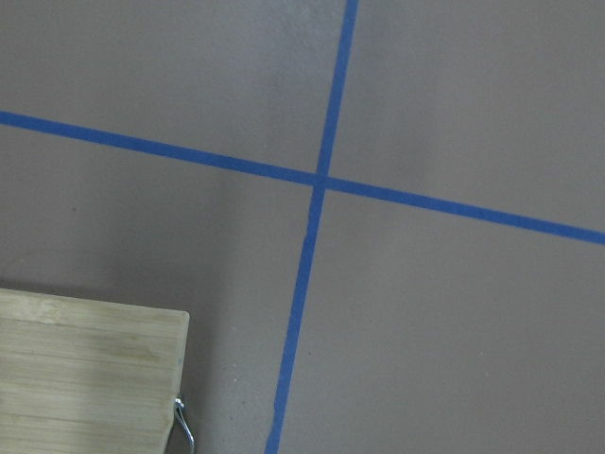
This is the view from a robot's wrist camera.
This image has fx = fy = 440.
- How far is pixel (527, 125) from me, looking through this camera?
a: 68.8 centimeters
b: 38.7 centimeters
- b: 38.7 centimeters
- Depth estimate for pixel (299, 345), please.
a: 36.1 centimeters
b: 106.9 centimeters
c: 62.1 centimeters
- a: 36.1 centimeters
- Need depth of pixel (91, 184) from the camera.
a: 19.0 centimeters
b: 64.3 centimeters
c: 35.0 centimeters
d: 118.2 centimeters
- c: 35.0 centimeters
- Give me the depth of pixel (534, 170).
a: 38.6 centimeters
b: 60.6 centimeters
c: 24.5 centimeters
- a: 38.6 centimeters
